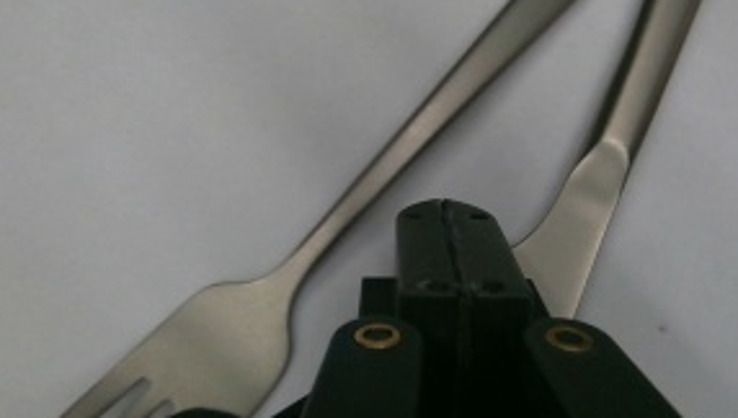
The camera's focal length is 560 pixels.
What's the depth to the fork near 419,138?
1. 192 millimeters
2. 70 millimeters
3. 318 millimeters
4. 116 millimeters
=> 4.
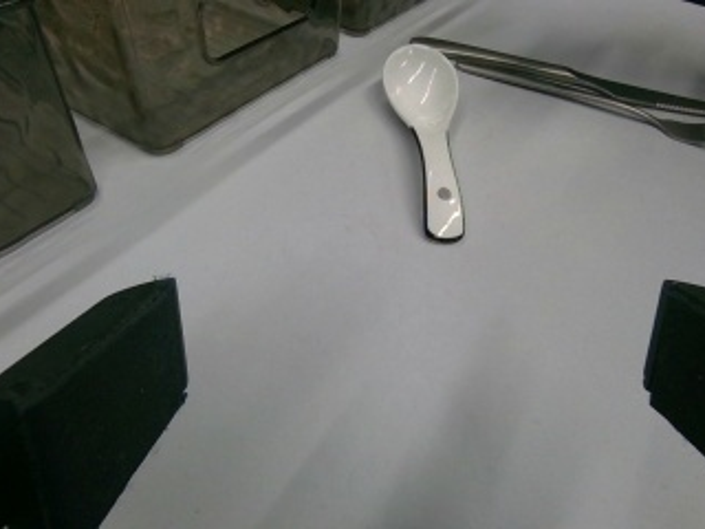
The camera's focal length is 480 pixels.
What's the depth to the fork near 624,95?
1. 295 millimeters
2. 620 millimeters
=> 1.
